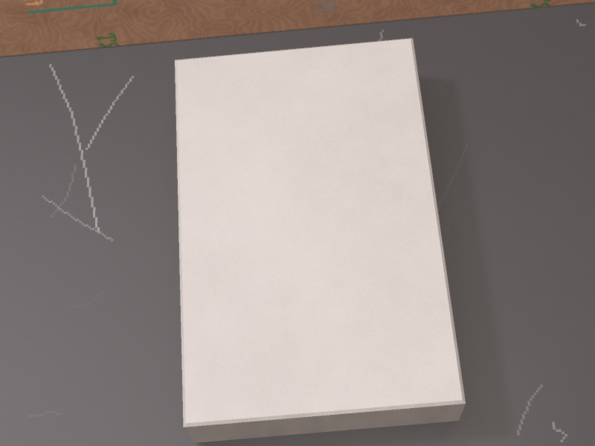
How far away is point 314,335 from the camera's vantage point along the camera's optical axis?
0.862ft

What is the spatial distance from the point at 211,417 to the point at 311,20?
1.706 feet

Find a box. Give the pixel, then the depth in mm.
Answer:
[310, 245], 273 mm

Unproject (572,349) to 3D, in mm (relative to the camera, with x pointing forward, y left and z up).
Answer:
(279, -78, -36)

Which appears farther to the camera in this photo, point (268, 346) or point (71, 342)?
point (71, 342)

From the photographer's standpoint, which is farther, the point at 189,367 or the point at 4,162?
the point at 4,162

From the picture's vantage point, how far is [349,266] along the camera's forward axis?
0.27 metres

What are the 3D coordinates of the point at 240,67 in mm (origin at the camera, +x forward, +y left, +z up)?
(299, 17, 47)

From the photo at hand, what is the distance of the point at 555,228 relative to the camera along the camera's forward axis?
0.29 meters

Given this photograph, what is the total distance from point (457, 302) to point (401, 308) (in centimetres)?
2.9

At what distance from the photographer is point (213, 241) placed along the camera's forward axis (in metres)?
0.28

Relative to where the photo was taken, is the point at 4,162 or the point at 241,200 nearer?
the point at 241,200

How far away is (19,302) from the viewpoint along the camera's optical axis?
0.965 ft

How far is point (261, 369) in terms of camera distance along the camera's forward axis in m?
0.26

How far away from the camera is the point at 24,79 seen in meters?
0.33

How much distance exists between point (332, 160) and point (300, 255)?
3.1 cm

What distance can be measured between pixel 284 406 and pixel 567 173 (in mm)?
117

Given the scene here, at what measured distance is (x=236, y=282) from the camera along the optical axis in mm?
270
